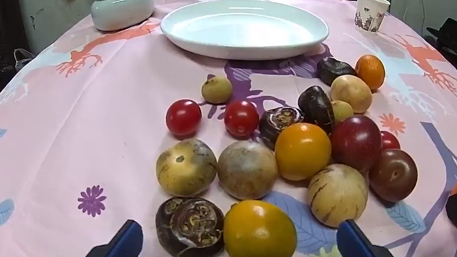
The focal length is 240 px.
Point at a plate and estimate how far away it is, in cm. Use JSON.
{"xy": [242, 30], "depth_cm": 34.7}
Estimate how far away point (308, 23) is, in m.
0.35
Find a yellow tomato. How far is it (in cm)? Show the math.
Location: (302, 147)
Edges: (297, 123), (309, 178)
Size in the image = √((309 - 297)² + (178 - 123)²) = 56 px
Actual size ≈ 3.7 cm
Depth = focal length × actual size / size in the image = 240 × 3.7 / 56 = 15.9 cm
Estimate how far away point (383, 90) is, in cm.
26.1
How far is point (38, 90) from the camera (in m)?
0.24
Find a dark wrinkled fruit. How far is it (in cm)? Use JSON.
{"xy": [190, 224], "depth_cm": 12.7}
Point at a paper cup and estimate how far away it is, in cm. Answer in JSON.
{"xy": [371, 7], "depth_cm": 34.6}
